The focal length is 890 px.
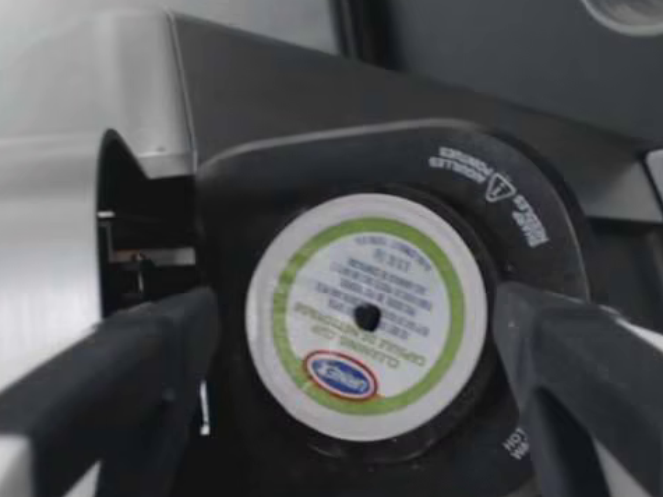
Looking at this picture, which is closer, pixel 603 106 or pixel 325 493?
pixel 325 493

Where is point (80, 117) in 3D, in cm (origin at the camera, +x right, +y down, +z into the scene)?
(-7.3, -3.8, 26.0)

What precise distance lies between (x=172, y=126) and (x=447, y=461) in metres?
0.118

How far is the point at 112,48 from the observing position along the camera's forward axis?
26.0cm

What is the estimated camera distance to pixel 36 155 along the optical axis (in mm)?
165

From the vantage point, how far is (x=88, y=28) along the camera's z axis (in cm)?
26.7

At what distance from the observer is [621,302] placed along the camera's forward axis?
380 mm

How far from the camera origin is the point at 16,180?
15.9 centimetres

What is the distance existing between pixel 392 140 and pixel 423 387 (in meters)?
0.055

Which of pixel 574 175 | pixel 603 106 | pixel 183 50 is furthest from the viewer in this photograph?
pixel 603 106

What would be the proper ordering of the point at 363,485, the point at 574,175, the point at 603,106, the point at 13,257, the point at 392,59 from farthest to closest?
the point at 392,59, the point at 603,106, the point at 574,175, the point at 363,485, the point at 13,257

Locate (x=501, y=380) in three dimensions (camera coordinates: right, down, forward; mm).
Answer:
(36, 28, 188)

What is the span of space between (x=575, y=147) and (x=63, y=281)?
28.7cm

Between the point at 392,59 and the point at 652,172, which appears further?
the point at 392,59

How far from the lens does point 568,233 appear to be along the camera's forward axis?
187 millimetres

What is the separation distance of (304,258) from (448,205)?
0.108 feet

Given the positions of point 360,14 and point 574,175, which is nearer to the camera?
point 574,175

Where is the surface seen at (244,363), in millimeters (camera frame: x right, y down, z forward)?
(-20, 26, 202)

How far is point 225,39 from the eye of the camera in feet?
0.877

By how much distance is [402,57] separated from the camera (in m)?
0.587

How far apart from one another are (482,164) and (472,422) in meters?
0.056

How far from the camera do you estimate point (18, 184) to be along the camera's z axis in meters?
0.157

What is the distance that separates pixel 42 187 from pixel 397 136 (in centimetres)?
7.8
